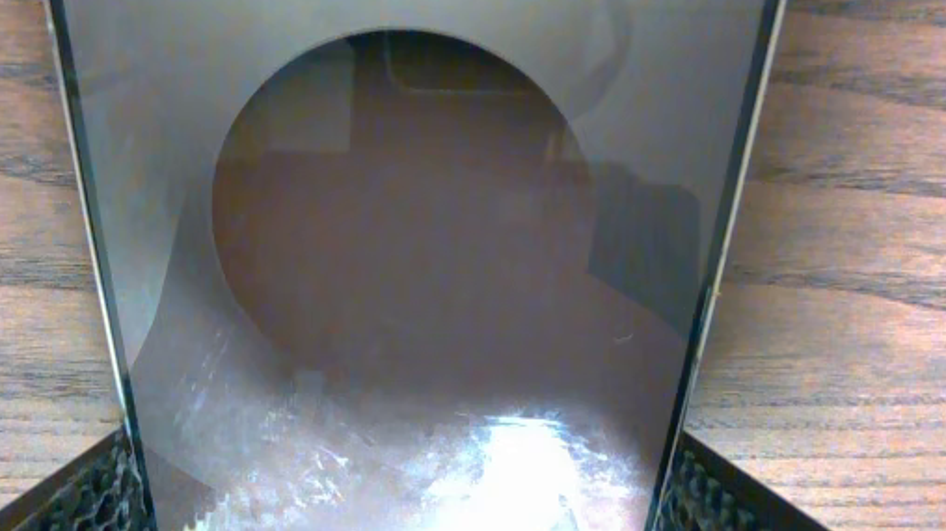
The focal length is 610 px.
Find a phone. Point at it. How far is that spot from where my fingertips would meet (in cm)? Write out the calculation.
Where the fingertips would meet: at (407, 466), depth: about 9.5 cm
Phone: at (412, 112), depth: about 7.3 cm
Ahead = object depth - fingertip depth = 7.3 - 9.5 = -2.2 cm
Right of the fingertips: about 0.1 cm
Down from the fingertips: about -5.0 cm
Straight-line distance = sqrt(ahead^2 + right^2 + down^2) = sqrt((-2.2)^2 + 0.1^2 + (-5.0)^2) = 5.5 cm
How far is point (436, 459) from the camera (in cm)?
9.0
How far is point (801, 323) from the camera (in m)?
0.09
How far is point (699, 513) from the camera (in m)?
0.08
